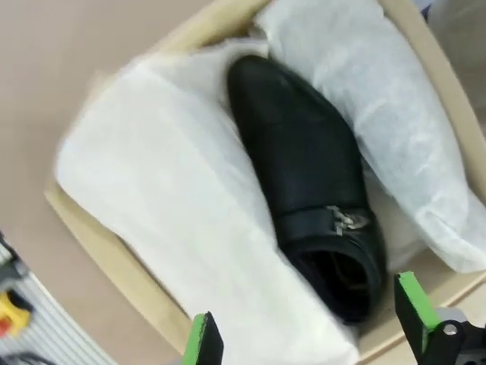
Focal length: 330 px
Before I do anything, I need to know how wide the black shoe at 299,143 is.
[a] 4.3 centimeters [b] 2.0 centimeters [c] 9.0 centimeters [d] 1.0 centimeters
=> c
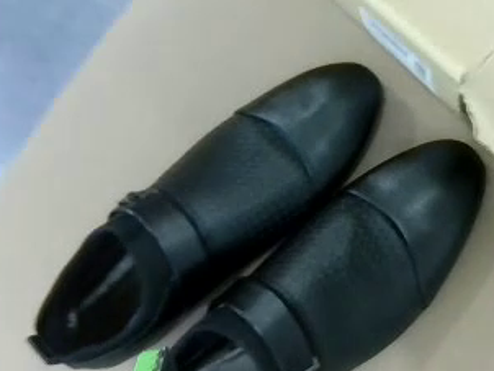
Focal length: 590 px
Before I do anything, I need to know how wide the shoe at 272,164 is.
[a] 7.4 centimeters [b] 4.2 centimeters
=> a
